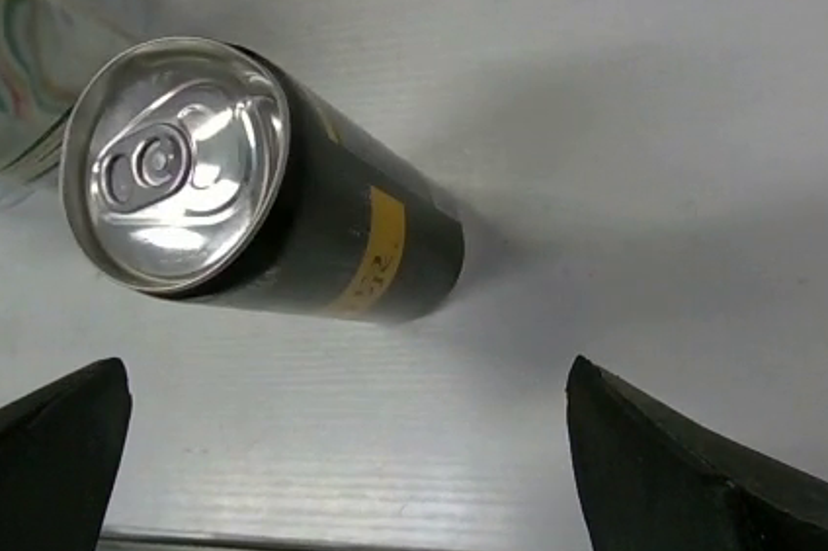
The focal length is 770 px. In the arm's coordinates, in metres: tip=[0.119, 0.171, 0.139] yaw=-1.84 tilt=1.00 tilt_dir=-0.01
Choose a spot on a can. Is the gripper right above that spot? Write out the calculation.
Can: at (219, 186)
Where the gripper would land: (497, 369)
Gap right in the picture ~ -0.022 m
Gap up in the picture ~ 0.039 m
Picture right, in the arm's axes = (cos(yaw), sin(yaw)) = (cos(-1.84), sin(-1.84)) = (-0.266, -0.964)
Picture up, in the arm's axes = (-sin(yaw), cos(yaw)) = (0.964, -0.266)
Move = gap right * picture right + gap up * picture up = -0.022 * (-0.266, -0.964) + 0.039 * (0.964, -0.266) = (0.043, 0.011) m
Goal = tip + move = (0.119, 0.171) + (0.043, 0.011) = (0.162, 0.182) m
Distance to move = sqrt(0.043**2 + 0.011**2) = 0.044 m
Lined up (within 0.02 m)? 0.044 >= 0.02, so no
